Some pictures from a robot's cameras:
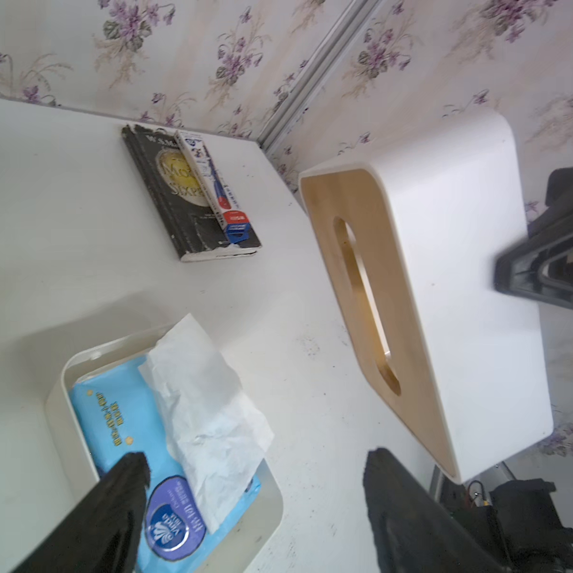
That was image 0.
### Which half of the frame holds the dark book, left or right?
Left

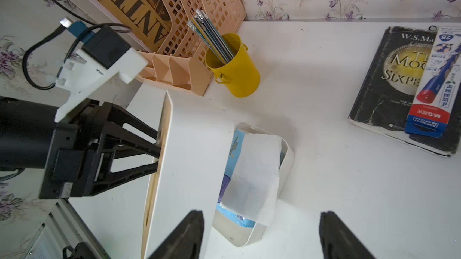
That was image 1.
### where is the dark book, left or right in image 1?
Right

